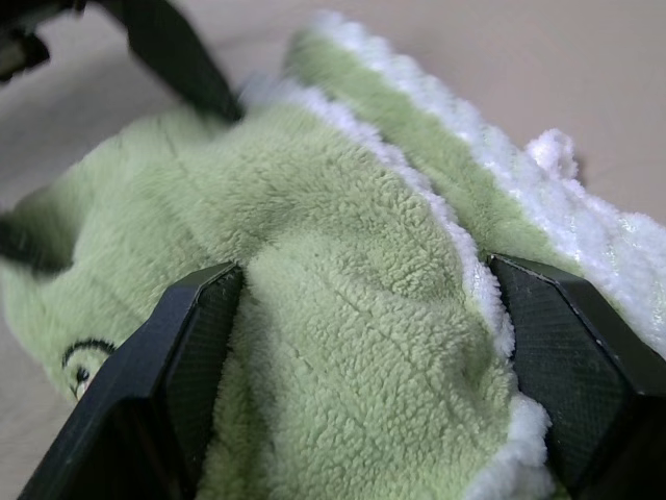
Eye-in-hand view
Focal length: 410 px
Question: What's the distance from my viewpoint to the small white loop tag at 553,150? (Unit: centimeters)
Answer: about 11.8 cm

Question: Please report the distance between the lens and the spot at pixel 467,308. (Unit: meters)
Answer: about 0.086 m

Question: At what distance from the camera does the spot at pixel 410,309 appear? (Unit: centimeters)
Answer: about 8.0 cm

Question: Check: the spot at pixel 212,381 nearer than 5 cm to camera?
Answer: nope

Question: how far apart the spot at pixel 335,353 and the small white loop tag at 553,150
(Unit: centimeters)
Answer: about 9.0 cm

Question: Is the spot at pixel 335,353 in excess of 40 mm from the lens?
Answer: yep

